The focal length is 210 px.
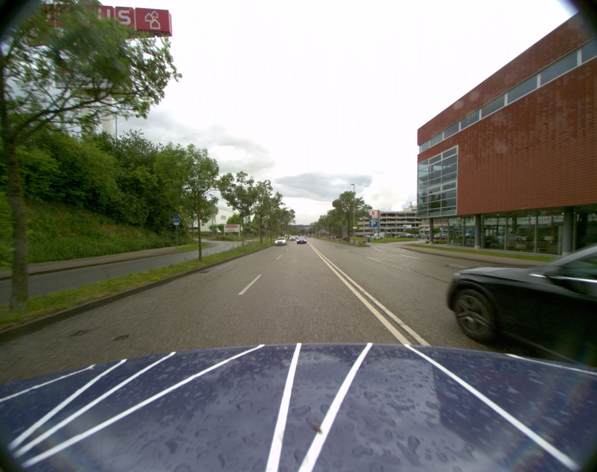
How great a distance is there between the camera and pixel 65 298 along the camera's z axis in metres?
5.42

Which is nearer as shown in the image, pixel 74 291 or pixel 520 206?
pixel 74 291

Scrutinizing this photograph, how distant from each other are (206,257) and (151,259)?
3435 millimetres

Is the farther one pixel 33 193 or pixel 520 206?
pixel 520 206

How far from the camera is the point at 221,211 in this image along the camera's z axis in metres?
62.6

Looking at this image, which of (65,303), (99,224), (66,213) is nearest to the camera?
(65,303)

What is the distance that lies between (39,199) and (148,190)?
9825mm

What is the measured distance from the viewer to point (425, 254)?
62.9ft

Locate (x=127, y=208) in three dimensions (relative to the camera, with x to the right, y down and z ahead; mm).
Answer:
(-14999, -2586, 18227)

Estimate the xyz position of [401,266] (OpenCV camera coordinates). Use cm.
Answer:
(569, 158, 1171)

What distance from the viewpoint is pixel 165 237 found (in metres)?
24.2

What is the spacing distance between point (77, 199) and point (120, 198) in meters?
2.69

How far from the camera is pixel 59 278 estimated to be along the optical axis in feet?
27.2

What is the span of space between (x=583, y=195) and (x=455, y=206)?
10700 millimetres

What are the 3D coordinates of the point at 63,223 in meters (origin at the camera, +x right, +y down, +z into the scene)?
(-15.40, -0.96, 13.65)

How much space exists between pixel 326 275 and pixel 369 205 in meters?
33.8

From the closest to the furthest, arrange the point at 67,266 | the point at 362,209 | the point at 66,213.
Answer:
the point at 67,266 < the point at 66,213 < the point at 362,209

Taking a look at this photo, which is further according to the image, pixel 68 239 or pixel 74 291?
pixel 68 239

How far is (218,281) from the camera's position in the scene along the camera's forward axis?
8221mm

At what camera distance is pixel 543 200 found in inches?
669

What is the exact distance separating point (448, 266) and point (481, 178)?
56.4 ft

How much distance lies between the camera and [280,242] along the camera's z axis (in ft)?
118

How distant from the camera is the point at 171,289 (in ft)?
24.1
